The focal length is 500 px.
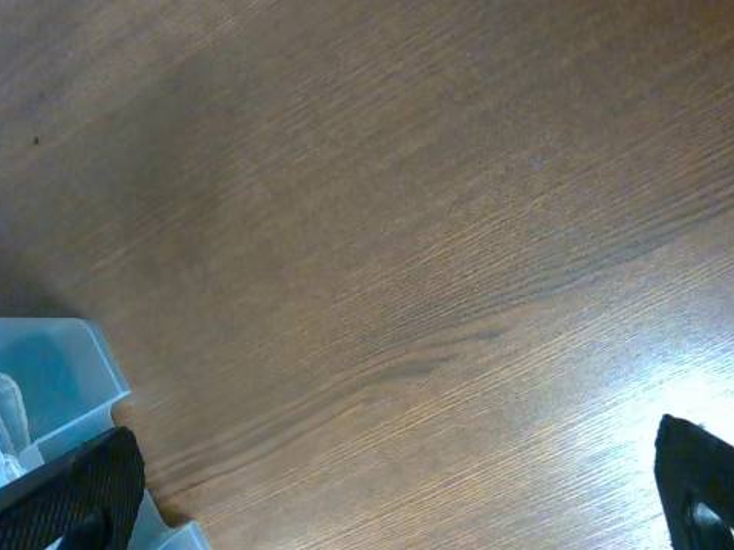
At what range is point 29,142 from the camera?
14.66 inches

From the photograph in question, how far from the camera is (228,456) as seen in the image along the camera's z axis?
353 mm

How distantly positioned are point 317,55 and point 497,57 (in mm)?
122

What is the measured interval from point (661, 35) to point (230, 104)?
289mm

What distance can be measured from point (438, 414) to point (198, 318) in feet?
0.592

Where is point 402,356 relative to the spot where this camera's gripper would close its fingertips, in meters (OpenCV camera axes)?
(0.023, 0.021, 0.240)

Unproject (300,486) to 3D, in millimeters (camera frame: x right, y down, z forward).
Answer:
(-46, 147, 346)

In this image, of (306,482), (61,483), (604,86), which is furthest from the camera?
(306,482)

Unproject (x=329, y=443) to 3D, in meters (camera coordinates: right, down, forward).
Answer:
(-0.026, 0.116, 0.343)

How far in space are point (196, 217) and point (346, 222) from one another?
4.26 inches

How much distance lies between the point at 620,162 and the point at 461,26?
137mm

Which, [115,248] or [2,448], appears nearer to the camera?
[2,448]

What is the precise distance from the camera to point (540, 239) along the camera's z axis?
1.054ft

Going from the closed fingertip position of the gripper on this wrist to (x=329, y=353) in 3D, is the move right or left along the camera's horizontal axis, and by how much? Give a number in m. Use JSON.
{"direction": "left", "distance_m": 0.027}

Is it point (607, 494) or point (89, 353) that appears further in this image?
point (89, 353)

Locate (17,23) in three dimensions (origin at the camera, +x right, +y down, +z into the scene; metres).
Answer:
(-0.262, -0.189, 0.373)

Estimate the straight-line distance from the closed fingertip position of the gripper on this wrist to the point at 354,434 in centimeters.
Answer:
25.7

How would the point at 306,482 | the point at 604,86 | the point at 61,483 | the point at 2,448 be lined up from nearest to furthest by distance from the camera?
the point at 61,483
the point at 2,448
the point at 604,86
the point at 306,482

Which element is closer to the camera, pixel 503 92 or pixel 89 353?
pixel 503 92

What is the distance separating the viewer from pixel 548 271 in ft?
1.053

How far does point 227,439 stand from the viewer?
353 mm

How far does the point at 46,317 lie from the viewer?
372 millimetres

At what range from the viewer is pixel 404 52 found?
33.3 cm

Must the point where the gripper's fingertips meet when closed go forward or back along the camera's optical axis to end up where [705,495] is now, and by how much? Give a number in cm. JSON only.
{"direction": "back", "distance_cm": 2.3}

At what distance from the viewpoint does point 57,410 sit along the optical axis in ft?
1.082

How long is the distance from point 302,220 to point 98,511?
276 mm

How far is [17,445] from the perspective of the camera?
0.279 metres
